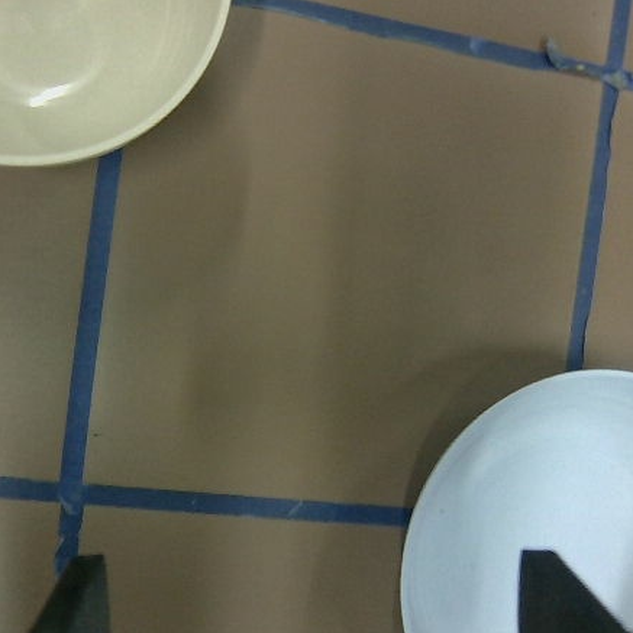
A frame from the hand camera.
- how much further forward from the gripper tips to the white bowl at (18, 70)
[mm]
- 140 mm
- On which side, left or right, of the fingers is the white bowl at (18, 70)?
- left
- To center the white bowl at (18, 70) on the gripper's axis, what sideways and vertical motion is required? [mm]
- left by 114 mm and up by 150 mm
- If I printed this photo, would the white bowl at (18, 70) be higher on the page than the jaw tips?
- yes
